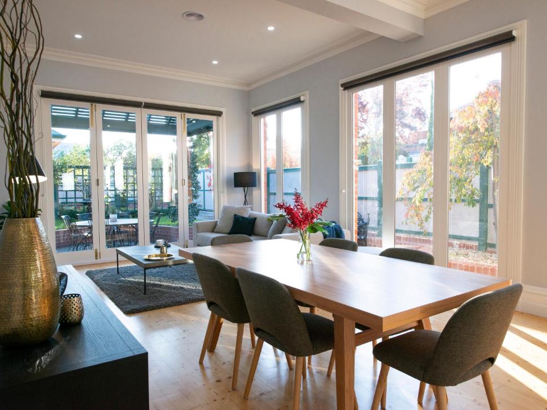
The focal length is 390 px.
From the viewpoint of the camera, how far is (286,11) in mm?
4325

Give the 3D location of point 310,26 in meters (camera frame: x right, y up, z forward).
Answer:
(0.44, 2.16, 4.75)

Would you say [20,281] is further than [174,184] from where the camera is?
No

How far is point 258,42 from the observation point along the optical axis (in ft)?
17.3

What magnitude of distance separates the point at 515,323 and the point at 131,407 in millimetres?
3399

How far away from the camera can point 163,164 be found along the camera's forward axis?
665 centimetres

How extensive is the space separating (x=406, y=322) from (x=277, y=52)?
496 cm

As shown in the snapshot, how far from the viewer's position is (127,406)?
3.71 feet

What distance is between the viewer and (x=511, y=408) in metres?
2.12

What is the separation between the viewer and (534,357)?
8.96 ft

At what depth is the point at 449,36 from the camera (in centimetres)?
411

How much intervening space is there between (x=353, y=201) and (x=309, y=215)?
113 inches

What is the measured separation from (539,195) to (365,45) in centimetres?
273

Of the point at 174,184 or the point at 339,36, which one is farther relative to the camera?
the point at 174,184

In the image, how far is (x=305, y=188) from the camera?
6.08m

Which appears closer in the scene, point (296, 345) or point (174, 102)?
point (296, 345)

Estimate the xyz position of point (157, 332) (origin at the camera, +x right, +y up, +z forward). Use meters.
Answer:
(-0.96, -1.05, 3.24)

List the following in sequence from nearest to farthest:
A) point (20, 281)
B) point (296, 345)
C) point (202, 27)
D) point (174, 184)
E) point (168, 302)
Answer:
1. point (20, 281)
2. point (296, 345)
3. point (168, 302)
4. point (202, 27)
5. point (174, 184)

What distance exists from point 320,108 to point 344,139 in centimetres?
71

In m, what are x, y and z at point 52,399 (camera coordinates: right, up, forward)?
(-0.58, -0.52, 1.04)

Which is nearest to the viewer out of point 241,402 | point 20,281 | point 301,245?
point 20,281

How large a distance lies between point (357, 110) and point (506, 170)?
6.83ft

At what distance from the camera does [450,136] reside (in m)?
4.15
